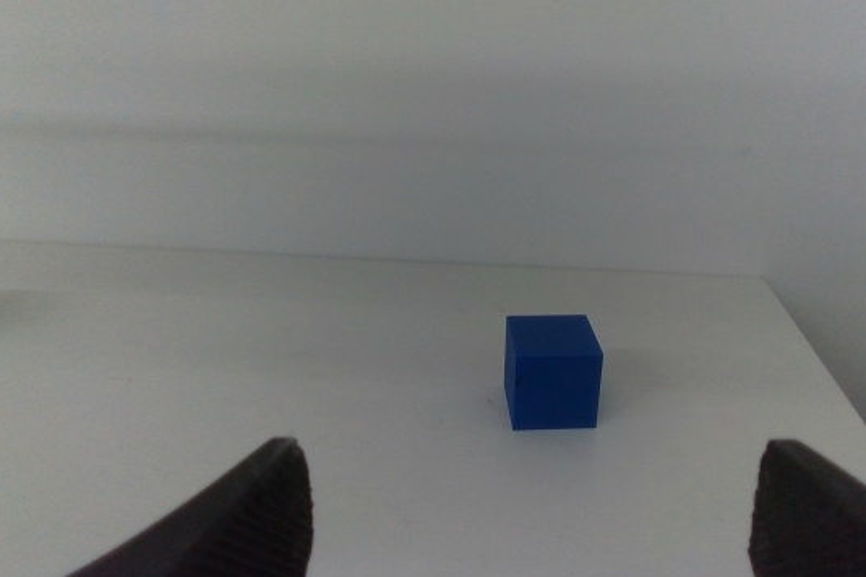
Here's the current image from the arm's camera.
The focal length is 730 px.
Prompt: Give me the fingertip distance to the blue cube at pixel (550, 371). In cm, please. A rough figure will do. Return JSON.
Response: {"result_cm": 30}

